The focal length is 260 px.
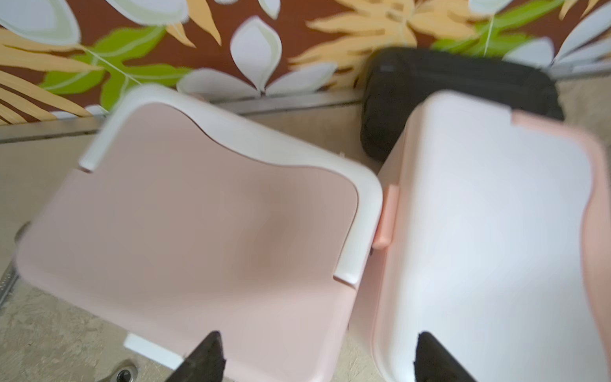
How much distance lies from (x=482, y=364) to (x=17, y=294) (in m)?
0.453

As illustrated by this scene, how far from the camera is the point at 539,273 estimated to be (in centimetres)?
16.6

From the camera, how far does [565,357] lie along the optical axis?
150mm

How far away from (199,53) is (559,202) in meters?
0.394

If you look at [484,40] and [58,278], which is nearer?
[58,278]

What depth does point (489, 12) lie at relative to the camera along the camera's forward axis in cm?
34.2

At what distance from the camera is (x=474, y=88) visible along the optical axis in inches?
12.78

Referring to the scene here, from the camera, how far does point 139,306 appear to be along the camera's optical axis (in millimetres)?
158

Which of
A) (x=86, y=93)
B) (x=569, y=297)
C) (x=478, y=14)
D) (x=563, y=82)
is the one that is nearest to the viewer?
(x=569, y=297)

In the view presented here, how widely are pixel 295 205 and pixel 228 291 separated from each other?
6.4cm

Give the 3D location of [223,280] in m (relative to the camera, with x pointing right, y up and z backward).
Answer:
(-0.049, -0.051, -0.163)

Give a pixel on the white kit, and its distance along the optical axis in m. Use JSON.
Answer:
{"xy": [495, 230], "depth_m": 0.175}

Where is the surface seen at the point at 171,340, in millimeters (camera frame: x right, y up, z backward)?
(-76, -80, -154)

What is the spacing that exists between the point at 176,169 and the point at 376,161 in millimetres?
259

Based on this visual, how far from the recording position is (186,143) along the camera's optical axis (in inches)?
7.58

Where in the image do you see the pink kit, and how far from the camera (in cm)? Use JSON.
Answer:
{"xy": [196, 226], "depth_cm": 17.3}

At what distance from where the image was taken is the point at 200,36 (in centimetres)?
32.2

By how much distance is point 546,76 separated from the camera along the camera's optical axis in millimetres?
337

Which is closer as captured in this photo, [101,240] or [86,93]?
[101,240]
